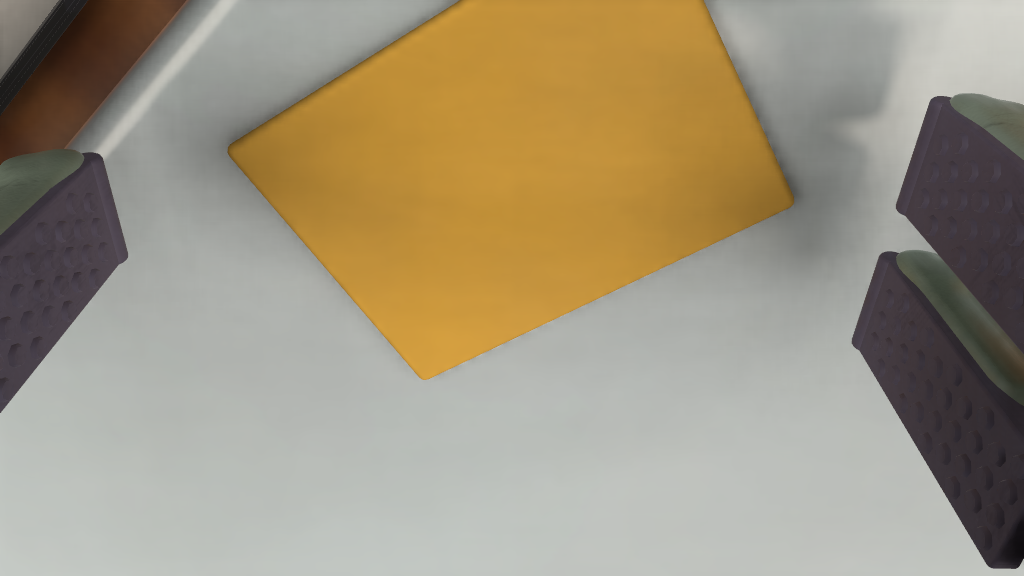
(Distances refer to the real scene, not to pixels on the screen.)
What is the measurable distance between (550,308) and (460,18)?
2.23 inches

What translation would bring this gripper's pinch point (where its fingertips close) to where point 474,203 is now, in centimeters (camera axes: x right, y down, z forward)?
(-0.5, -0.4, 1.5)

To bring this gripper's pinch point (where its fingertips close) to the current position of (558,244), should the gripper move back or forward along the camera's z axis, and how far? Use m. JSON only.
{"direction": "forward", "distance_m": 0.020}

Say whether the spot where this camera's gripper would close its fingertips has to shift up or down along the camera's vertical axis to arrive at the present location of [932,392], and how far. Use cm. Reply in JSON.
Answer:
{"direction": "down", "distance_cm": 2.6}

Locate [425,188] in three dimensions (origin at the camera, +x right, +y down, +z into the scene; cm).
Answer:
(-1.5, -1.7, 14.3)

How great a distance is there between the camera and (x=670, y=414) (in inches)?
6.95

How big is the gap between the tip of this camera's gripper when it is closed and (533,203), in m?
0.016

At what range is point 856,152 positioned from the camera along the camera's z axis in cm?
14.3

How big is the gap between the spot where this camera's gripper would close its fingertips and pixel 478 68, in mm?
24

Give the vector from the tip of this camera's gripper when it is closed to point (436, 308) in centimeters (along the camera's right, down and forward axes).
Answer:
(-1.3, 1.5, 2.8)

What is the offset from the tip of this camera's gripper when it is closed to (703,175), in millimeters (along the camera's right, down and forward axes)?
(34, -8, 12)

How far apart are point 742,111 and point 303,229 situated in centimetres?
7.8

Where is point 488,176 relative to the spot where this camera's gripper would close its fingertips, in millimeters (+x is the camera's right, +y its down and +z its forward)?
(-3, -8, 12)

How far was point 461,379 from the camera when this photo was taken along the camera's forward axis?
17.1 cm

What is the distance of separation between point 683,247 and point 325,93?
2.67 inches

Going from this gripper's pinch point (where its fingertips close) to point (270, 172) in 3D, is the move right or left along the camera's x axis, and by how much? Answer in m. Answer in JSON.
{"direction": "left", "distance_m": 0.040}

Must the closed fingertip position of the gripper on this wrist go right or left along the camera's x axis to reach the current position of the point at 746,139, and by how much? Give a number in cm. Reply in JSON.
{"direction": "right", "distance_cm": 4.0}

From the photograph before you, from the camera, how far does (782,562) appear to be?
0.668ft

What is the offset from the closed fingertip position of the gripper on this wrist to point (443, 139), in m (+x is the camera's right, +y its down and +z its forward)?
(-0.010, -0.014, 0.008)

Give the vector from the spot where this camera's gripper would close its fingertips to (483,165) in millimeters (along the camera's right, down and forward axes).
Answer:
(-4, -10, 11)
